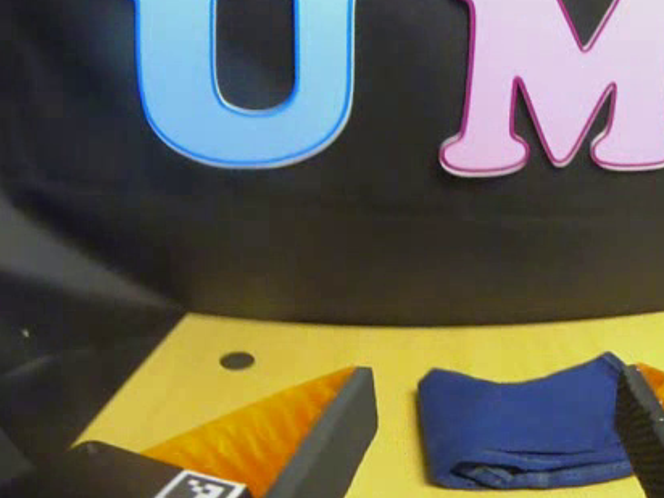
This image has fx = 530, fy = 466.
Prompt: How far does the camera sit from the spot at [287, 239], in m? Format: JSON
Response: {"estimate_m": 0.730}

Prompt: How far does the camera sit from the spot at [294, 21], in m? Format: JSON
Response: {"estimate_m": 0.547}

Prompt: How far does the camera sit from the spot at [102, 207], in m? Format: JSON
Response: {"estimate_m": 0.738}

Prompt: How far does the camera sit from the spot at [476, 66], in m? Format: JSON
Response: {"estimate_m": 0.553}

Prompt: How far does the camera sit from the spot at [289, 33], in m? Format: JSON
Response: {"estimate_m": 0.555}

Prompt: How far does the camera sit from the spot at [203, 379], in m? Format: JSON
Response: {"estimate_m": 0.725}

